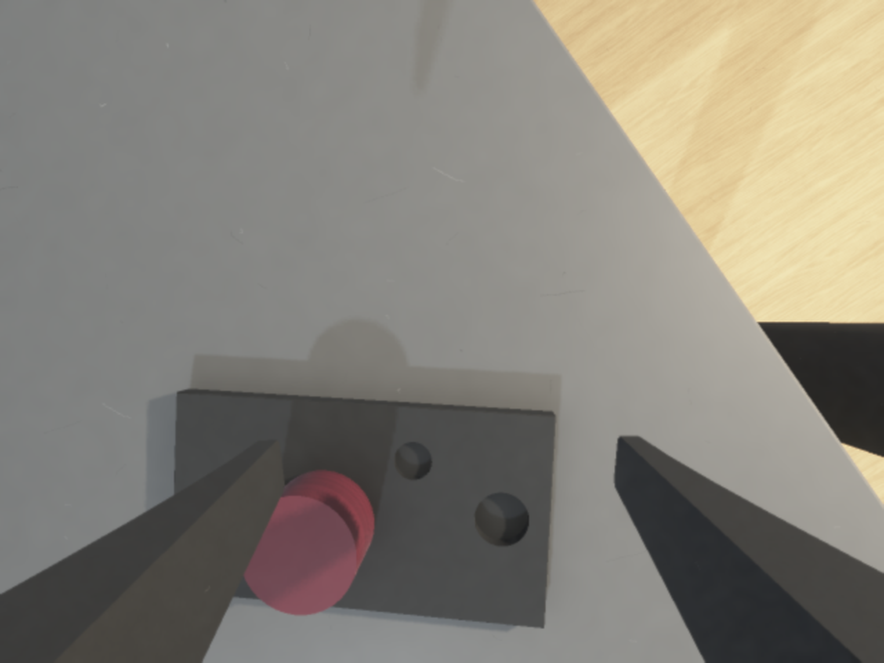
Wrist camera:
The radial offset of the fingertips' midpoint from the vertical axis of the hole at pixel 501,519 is 4.5 cm.
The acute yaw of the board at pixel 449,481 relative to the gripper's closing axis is 4 degrees.
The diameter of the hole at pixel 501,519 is 2.1 cm.
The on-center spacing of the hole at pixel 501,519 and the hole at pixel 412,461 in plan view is 4.0 cm.
